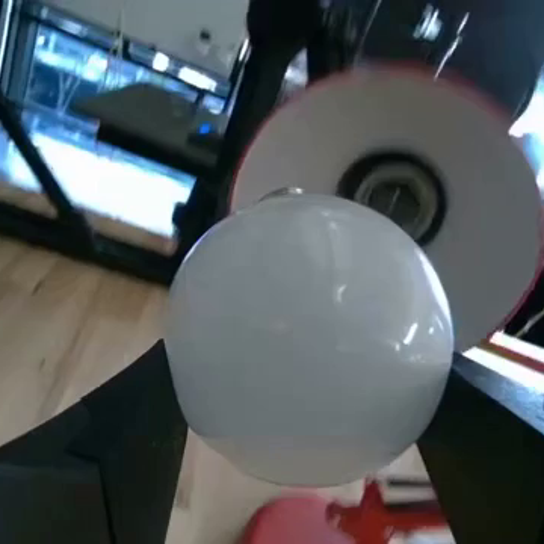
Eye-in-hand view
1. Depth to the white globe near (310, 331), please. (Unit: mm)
Around 79 mm.
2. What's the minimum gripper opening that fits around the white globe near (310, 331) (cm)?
About 5.1 cm.
